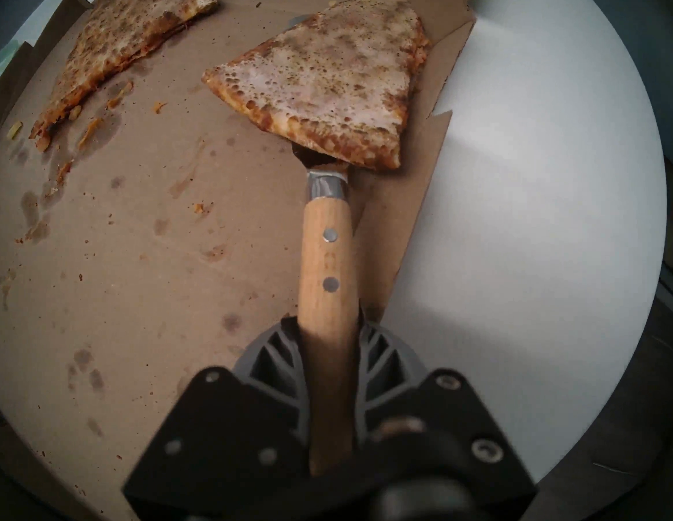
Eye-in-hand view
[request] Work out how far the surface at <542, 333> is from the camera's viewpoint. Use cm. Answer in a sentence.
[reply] Its depth is about 14.3 cm.
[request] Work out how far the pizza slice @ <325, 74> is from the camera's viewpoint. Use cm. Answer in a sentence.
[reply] Its depth is about 14.2 cm.
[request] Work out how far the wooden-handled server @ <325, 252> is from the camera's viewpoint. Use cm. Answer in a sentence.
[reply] Its depth is about 10.6 cm.
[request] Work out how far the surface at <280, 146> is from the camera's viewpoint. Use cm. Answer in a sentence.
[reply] Its depth is about 16.7 cm.
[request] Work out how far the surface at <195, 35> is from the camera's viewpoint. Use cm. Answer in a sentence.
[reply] Its depth is about 18.9 cm.
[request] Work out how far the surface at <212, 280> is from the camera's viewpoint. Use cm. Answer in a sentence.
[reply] Its depth is about 15.4 cm.
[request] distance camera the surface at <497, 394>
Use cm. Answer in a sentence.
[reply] I'd say 13.9 cm.
